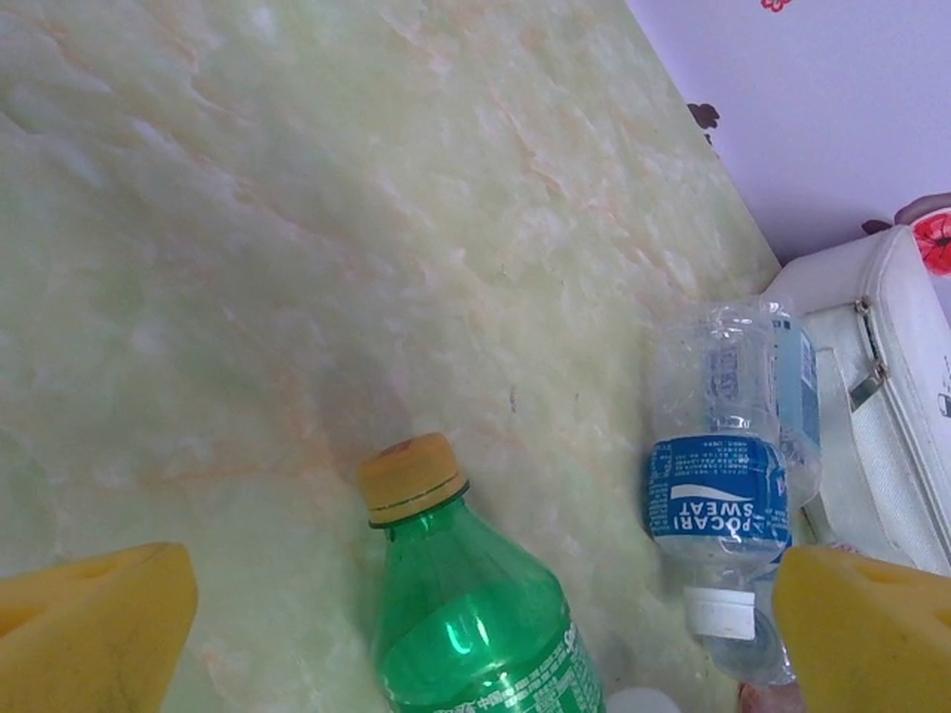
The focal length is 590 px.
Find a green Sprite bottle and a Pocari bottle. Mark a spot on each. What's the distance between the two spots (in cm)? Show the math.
Green Sprite bottle: at (477, 632), depth ≈ 15.3 cm
Pocari bottle: at (718, 508), depth ≈ 26.3 cm
Difference in the image plane ≈ 10.9 cm
Depth difference = 26.3 - 15.3 = 11.0 cm
Distance = √(difference in the image plane² + depth difference²) = √(10.9² + 11.0²) = 15.5 cm
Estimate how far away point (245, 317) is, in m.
0.186
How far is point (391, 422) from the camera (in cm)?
21.4
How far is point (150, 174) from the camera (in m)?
0.176
